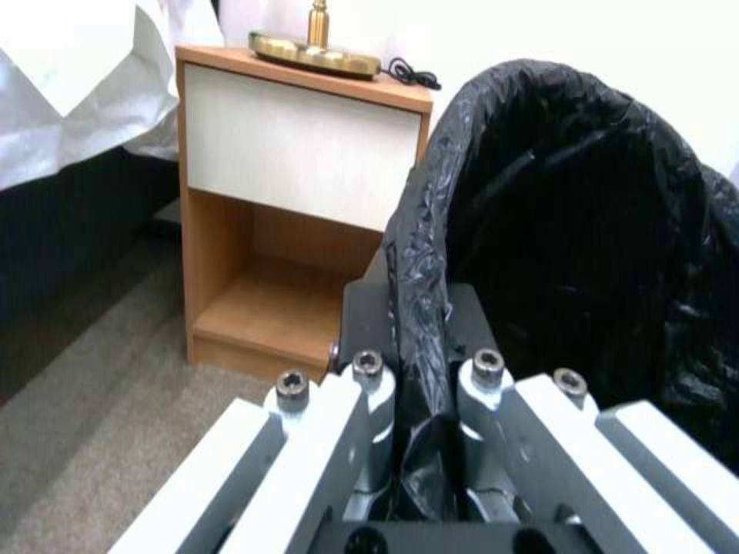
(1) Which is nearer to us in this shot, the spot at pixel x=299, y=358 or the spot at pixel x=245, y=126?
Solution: spot at pixel x=245, y=126
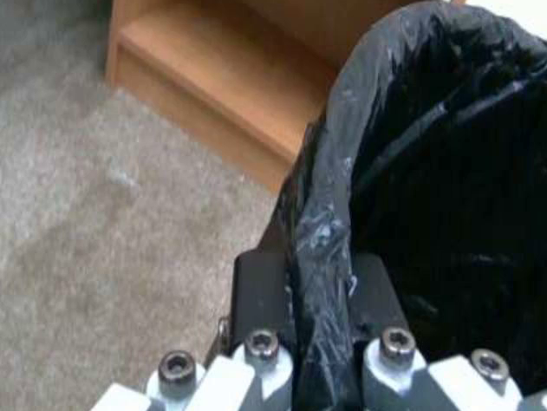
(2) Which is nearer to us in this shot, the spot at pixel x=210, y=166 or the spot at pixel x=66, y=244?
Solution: spot at pixel x=66, y=244
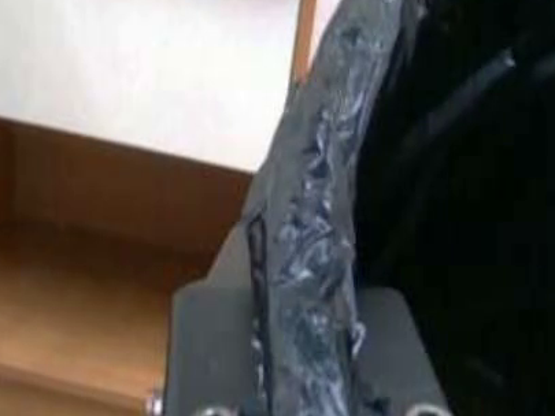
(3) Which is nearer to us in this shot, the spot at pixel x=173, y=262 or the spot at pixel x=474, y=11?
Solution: spot at pixel x=474, y=11
